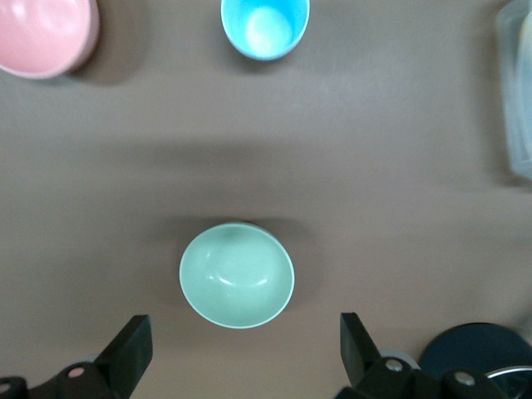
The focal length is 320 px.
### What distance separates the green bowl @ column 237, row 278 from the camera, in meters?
approx. 0.421 meters

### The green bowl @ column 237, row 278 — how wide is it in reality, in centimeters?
approx. 13.5 centimeters

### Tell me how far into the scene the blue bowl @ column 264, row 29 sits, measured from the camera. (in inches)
approx. 13.7 inches

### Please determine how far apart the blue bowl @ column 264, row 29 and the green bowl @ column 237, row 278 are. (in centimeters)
approx. 30.0 centimeters

